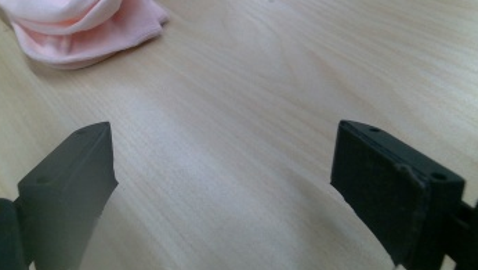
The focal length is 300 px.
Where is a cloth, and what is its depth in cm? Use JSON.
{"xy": [80, 7], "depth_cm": 14.1}
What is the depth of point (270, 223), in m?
0.11
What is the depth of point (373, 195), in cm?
7.7
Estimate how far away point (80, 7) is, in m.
0.14
